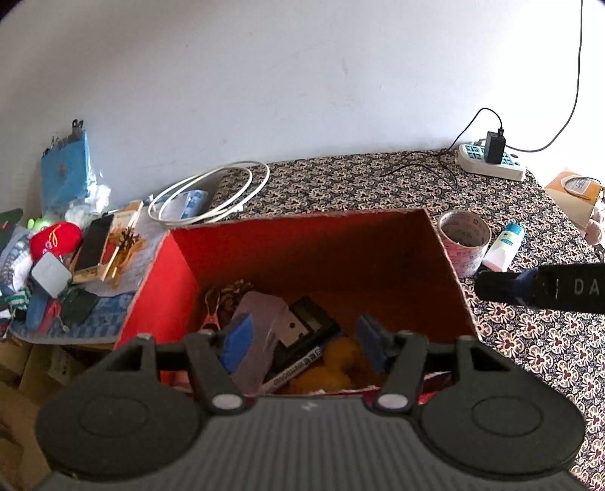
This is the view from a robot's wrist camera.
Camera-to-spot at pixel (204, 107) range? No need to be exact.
About 563 mm.
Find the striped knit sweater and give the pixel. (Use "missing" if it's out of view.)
missing
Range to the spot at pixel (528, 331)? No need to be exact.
About 282 mm.
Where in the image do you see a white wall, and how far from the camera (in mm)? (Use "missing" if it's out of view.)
(265, 76), 522 mm
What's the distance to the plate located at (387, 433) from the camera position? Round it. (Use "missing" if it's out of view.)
missing
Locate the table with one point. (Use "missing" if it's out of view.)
(529, 340)
